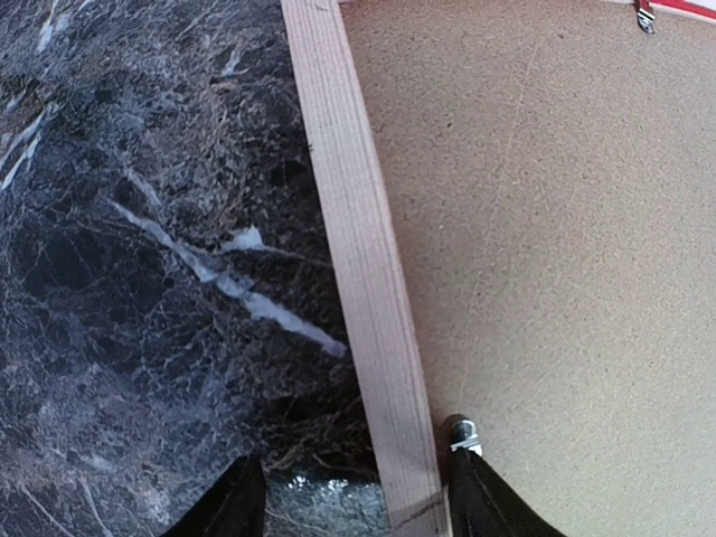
<question>Give the depth of the surface at (x=84, y=45) relative to the camera. I need it in centimetres.</question>
<answer>Approx. 10.1 centimeters</answer>
<question>Distance from camera to the surface at (x=226, y=94): does it exceed 5 centimeters? (yes/no)</question>
<answer>Yes</answer>
<question>quick q: the surface at (x=418, y=257) under 20 centimeters from the cam? (yes/no)</question>
<answer>Yes</answer>
<question>distance camera the surface at (x=561, y=143)
I need it in centimetres.</question>
<answer>Approx. 10.6 centimeters</answer>
<question>So how far away from us is the surface at (x=179, y=434) in this picture (centimetres)?</question>
<answer>Approx. 10.6 centimeters</answer>
<question>Based on this photo, what's the distance between the surface at (x=418, y=257) and the surface at (x=634, y=227) (centimetres)?</question>
<answer>Approx. 8.0 centimeters</answer>
<question>Give me the depth of the surface at (x=233, y=337). I need it in centimetres.</question>
<answer>Approx. 10.5 centimeters</answer>
